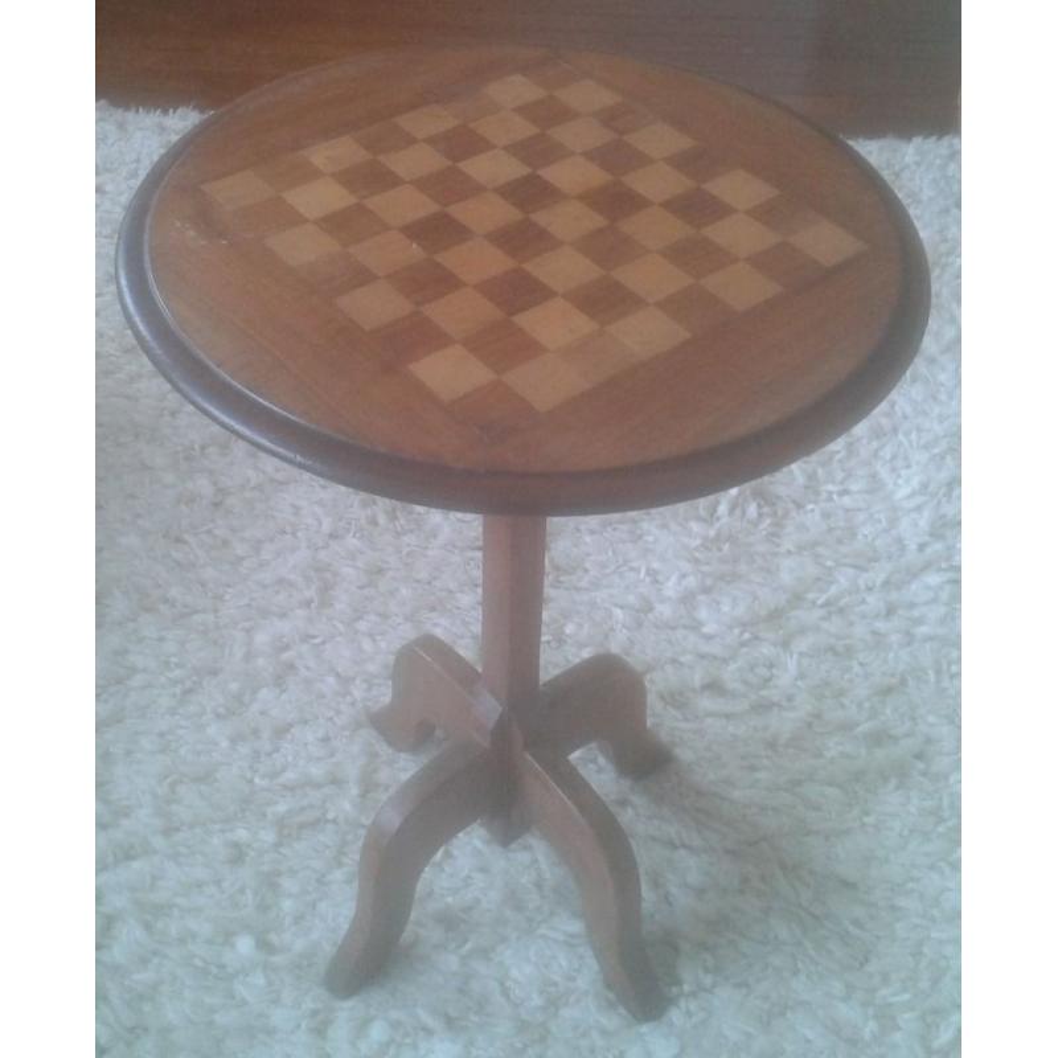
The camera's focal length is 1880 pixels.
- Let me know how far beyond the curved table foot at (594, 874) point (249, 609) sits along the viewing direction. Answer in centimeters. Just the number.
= 24.5
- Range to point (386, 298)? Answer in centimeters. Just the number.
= 89.4
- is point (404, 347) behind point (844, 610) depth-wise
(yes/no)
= no
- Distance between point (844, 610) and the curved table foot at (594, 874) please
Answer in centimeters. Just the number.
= 34.7
